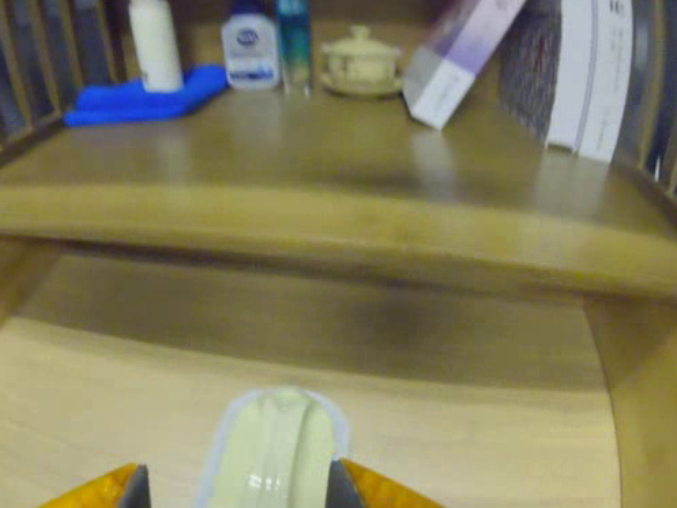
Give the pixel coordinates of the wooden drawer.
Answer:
(650, 440)

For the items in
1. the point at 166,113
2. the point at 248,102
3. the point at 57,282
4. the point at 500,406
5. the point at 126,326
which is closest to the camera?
the point at 500,406

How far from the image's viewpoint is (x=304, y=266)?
358 mm

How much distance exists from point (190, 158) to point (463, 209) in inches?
7.33

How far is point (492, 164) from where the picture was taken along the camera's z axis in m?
0.295

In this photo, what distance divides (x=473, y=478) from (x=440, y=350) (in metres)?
0.105

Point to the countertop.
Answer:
(316, 195)

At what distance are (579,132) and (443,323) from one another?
226mm

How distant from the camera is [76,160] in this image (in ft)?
0.972

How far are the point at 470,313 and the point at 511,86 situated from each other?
0.273m

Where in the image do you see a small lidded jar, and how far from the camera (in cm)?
[360,61], 39.6 cm

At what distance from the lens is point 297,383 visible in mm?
262

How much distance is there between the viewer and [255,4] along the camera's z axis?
404 millimetres

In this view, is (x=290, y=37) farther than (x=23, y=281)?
Yes

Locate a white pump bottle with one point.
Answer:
[153, 29]

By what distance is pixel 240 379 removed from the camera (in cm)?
26.1

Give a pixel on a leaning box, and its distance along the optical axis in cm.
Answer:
(473, 34), 29.2 cm

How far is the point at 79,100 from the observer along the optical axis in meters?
0.374

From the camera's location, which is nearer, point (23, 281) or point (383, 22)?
point (23, 281)

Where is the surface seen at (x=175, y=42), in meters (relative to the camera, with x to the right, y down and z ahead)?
(-0.163, -0.274, 0.407)

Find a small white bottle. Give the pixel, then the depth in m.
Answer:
[249, 49], 0.432 m

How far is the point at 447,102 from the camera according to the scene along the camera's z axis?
0.338 meters

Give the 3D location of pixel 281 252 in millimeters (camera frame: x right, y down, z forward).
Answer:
(-28, -1, 212)
